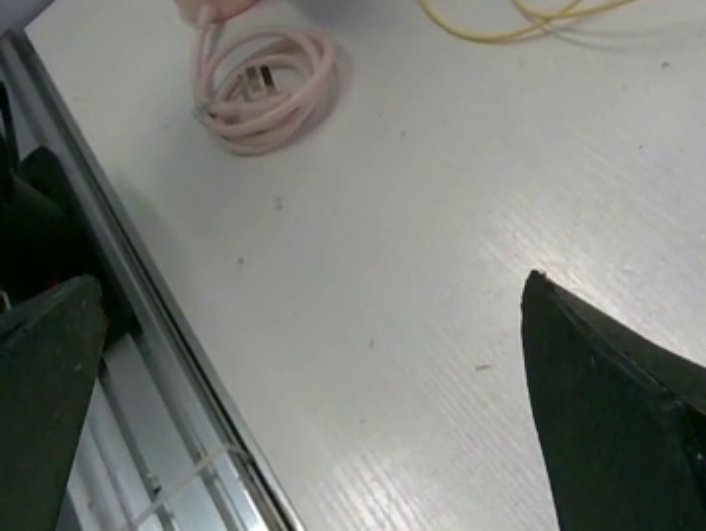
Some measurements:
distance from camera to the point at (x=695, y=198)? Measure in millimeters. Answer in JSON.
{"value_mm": 351}
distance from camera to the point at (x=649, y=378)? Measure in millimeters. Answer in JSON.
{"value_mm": 95}
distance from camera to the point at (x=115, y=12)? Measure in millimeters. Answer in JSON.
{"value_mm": 639}
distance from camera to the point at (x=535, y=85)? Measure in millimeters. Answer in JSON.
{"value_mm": 417}
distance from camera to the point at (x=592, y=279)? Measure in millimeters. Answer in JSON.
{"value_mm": 356}
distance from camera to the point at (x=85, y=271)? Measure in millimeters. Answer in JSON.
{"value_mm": 501}
